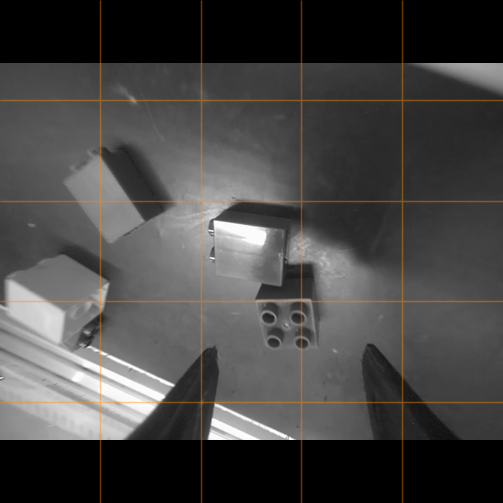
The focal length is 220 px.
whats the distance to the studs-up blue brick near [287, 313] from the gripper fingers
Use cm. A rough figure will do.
3 cm.
